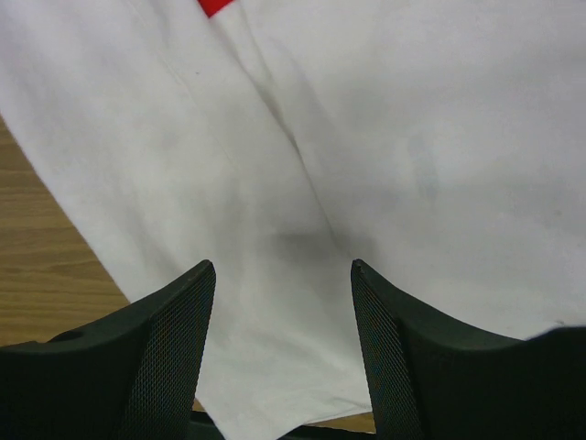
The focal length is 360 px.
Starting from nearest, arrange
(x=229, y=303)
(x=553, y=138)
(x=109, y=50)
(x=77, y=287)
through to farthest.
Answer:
(x=553, y=138), (x=109, y=50), (x=229, y=303), (x=77, y=287)

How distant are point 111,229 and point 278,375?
133 mm

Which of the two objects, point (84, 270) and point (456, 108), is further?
point (84, 270)

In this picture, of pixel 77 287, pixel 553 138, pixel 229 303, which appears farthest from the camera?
pixel 77 287

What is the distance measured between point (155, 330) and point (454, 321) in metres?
0.072

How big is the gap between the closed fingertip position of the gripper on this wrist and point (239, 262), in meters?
0.054

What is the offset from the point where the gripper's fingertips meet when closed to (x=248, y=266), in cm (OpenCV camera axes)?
(-2.0, 0.4, 4.7)

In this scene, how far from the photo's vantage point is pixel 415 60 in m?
0.144

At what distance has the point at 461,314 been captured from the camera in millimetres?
178

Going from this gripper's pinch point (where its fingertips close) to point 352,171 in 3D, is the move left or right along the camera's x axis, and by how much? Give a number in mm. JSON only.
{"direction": "right", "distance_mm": 32}

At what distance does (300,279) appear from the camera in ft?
0.629

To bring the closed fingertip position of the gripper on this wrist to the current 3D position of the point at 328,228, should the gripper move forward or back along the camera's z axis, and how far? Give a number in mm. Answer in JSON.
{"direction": "forward", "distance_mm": 29}

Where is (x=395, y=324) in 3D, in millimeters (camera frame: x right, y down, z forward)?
(23, 24, 84)

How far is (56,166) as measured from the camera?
0.204 meters

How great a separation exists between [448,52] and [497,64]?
19mm

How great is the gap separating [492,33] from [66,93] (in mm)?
201

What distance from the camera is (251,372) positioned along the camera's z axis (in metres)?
0.224

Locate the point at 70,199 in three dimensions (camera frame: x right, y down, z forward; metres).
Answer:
(-0.132, -0.013, 0.210)

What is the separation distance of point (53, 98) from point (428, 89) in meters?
0.189

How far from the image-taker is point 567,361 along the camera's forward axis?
0.035 m

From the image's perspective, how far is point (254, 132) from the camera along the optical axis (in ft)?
0.557

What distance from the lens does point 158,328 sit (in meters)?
0.089

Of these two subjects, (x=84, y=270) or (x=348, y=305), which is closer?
(x=348, y=305)

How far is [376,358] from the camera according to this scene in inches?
4.06

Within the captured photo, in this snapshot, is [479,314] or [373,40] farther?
[479,314]

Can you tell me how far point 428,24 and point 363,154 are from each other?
5.6 cm

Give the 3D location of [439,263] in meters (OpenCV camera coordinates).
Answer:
(0.069, 0.020, 0.171)
